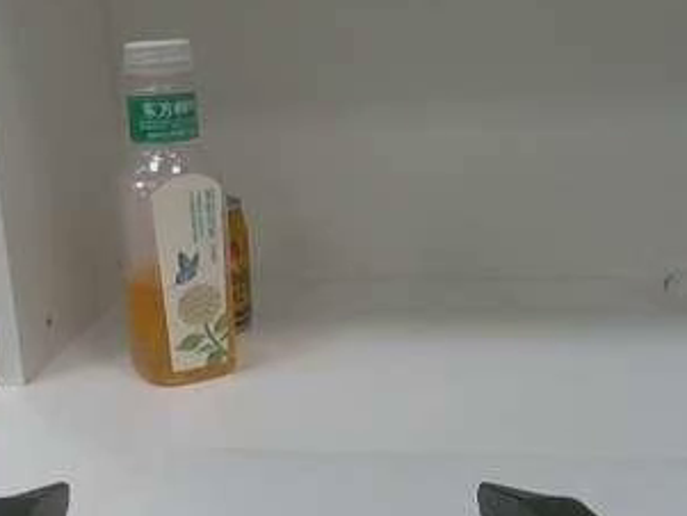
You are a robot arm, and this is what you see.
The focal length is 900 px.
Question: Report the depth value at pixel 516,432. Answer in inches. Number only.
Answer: 18.9

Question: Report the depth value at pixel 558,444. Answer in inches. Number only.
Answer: 18.3

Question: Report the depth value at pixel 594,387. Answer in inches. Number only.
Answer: 21.1

